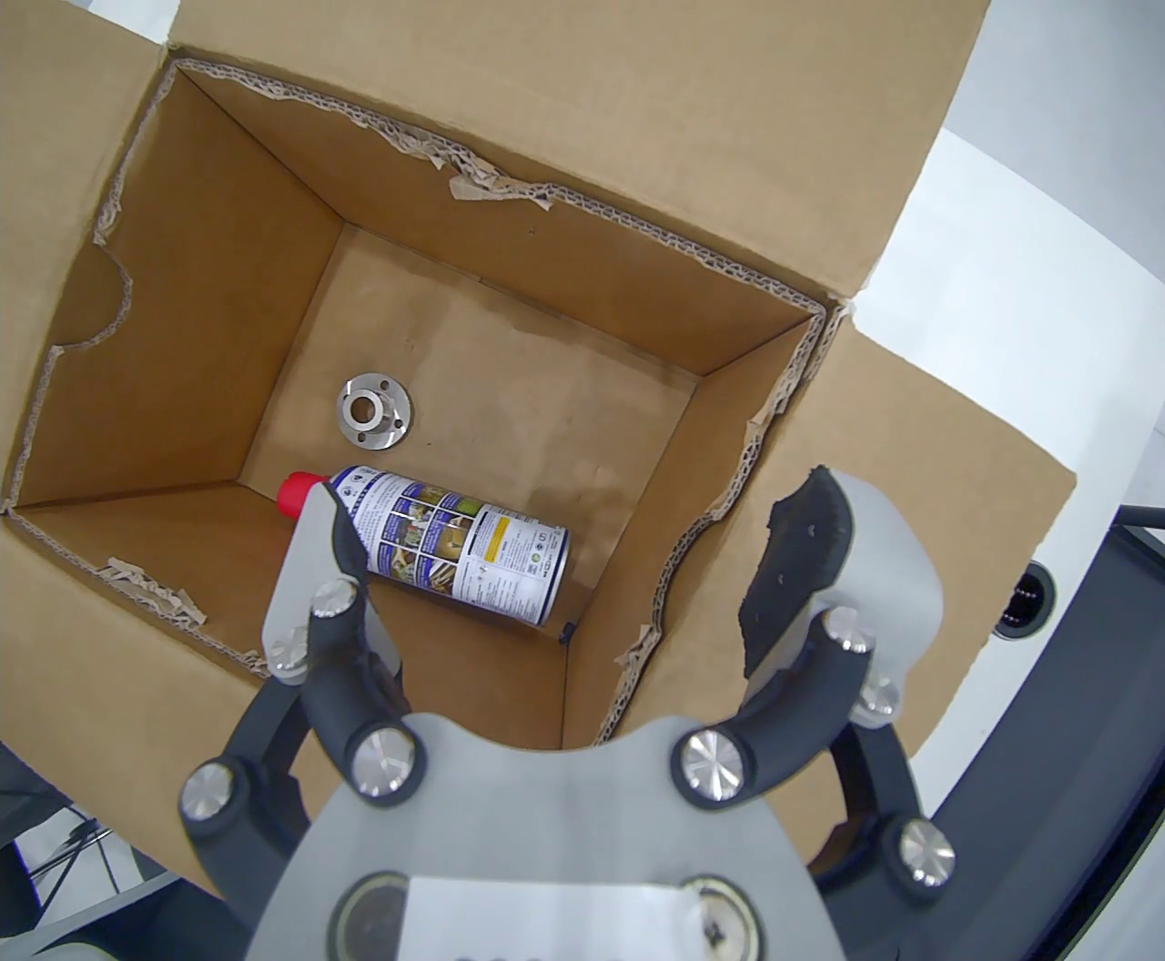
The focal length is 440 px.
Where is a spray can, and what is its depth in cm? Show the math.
Location: (460, 545)
Edges: (404, 583), (436, 486)
Span in the image = √((436 - 404)² + (583 - 486)²) = 102 px
Actual span ≈ 6.2 cm
Distance from the camera = focal length × actual span / span in the image = 440 × 6.2 / 102 = 26.7 cm
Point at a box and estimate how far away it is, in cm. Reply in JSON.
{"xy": [584, 117], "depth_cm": 14.7}
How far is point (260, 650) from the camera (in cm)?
18.7
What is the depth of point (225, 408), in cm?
29.0
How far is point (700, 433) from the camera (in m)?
0.238
